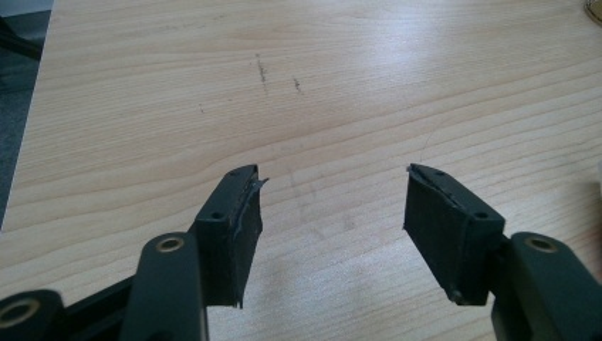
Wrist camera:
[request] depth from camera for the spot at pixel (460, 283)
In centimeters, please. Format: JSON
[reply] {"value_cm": 7.4}
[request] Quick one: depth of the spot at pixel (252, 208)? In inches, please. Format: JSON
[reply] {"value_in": 3.7}
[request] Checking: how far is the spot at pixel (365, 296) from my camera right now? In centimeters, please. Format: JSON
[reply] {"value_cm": 13.6}
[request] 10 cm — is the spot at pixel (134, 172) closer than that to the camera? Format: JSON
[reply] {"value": false}
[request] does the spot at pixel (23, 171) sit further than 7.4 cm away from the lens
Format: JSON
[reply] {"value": true}
